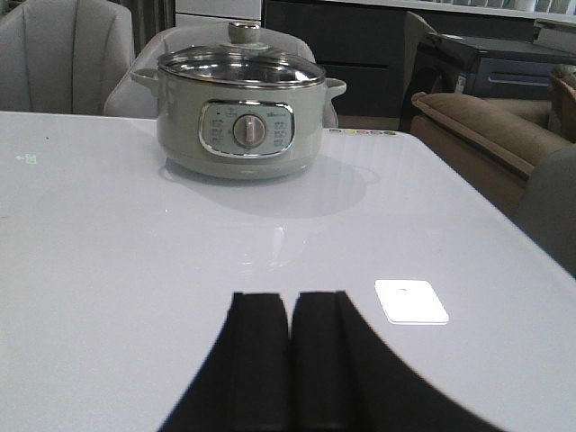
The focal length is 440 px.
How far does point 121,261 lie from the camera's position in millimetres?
431

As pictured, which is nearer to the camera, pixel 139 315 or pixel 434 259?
pixel 139 315

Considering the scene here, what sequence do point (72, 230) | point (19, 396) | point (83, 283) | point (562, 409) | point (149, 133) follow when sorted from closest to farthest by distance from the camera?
1. point (19, 396)
2. point (562, 409)
3. point (83, 283)
4. point (72, 230)
5. point (149, 133)

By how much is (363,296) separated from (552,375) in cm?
15.7

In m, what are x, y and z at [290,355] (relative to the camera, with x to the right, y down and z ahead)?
(0.001, 0.032, 0.096)

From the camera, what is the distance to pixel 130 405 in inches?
11.51

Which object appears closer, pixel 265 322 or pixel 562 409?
pixel 265 322

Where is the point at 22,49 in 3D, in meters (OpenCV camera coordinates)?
(-0.790, -0.470, 1.342)

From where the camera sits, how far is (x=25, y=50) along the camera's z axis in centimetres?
134.9

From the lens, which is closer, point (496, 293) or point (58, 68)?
point (496, 293)

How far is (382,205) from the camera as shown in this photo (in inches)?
23.41

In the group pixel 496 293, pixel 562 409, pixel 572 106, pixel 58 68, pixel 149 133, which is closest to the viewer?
pixel 562 409

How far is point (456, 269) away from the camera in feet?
1.55

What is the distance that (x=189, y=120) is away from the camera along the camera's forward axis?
0.57 m

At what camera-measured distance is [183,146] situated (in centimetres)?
58.8

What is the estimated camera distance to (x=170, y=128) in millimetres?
594

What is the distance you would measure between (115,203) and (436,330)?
38.3 cm

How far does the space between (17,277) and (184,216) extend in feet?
0.59

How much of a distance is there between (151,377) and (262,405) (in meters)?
0.27

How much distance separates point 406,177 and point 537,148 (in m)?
0.65

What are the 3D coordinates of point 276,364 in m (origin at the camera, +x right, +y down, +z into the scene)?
(-0.002, 0.032, 0.091)

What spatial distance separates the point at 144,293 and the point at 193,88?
0.899ft

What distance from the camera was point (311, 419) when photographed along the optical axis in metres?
0.08
